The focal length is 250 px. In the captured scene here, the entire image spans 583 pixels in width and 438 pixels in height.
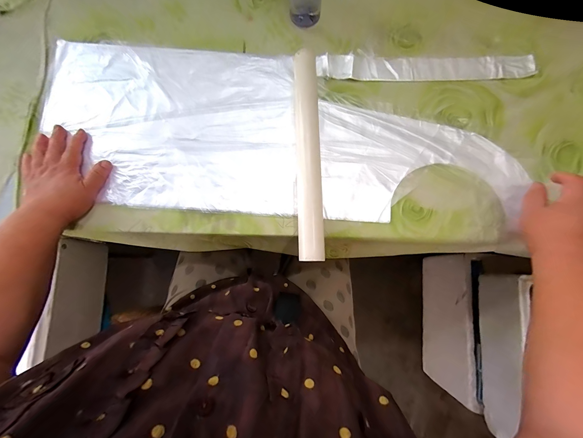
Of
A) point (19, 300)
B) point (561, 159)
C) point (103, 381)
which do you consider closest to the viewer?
point (103, 381)

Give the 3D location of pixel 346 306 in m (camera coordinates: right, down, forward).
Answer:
(0.107, 0.169, 0.477)

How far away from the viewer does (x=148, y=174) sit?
423 mm

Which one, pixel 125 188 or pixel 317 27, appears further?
pixel 317 27

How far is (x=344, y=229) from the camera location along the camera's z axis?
0.40 meters

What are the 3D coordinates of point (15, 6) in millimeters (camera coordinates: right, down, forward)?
(-533, -410, 475)

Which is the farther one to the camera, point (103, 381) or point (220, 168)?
point (220, 168)

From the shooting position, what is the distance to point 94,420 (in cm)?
15.9

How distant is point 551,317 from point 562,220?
12.3 cm

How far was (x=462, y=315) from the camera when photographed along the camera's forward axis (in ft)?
2.45

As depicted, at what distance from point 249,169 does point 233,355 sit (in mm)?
298

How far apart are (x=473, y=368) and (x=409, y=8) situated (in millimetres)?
915

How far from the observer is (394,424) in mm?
197

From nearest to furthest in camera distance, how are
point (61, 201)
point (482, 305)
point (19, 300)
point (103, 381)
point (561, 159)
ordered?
point (103, 381)
point (19, 300)
point (61, 201)
point (561, 159)
point (482, 305)

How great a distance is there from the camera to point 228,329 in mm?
230

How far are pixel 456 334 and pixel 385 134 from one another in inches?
27.75

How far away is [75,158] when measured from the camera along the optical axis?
410 mm

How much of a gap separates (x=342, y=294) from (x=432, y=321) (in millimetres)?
653

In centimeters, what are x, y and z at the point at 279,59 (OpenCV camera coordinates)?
(-2.3, -30.3, 46.7)

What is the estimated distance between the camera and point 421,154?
42.4 cm

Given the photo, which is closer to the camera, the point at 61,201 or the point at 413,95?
the point at 61,201

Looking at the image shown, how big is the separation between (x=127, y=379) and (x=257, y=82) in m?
0.46

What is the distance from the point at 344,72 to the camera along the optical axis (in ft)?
1.48
